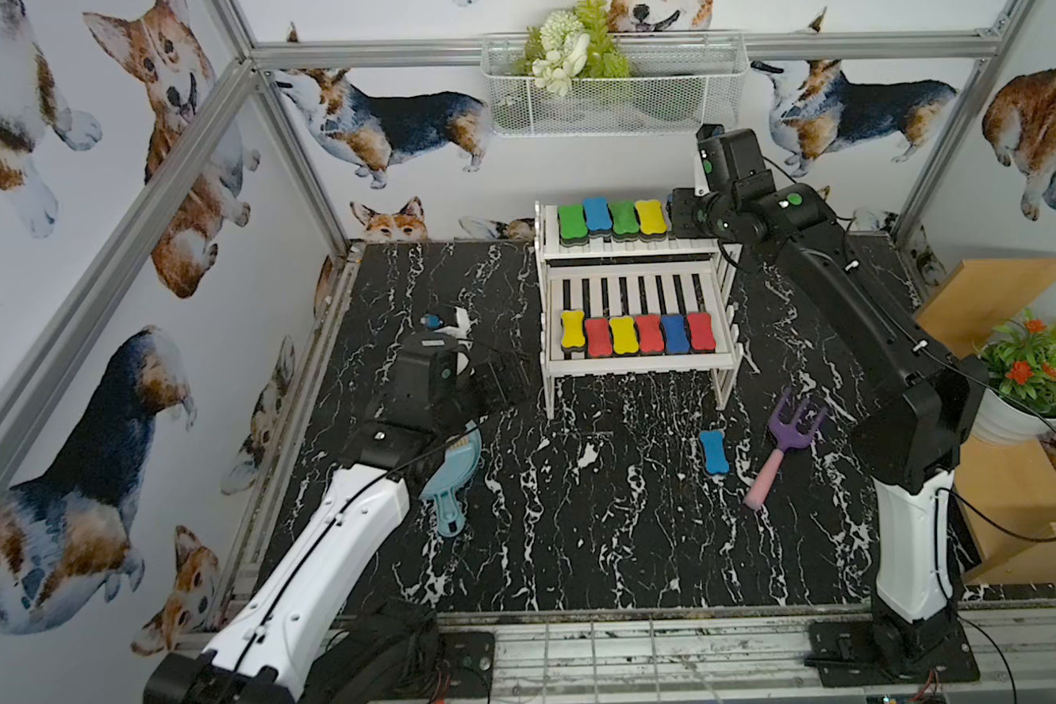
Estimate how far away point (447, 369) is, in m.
0.625
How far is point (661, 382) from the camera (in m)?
1.027
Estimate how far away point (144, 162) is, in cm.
72.9
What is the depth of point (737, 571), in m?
0.825
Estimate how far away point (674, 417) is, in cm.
98.4
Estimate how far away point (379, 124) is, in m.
1.065
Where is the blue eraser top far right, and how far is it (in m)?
(716, 461), 0.918 m
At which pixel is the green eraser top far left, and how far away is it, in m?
(571, 225), 0.869 m
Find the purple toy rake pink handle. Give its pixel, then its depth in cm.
(798, 431), 95.9 cm
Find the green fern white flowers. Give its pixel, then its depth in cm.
(563, 43), 81.4 cm
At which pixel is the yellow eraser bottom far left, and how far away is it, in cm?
(572, 321), 93.2 cm
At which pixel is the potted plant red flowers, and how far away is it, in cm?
(1054, 372), 76.7 cm
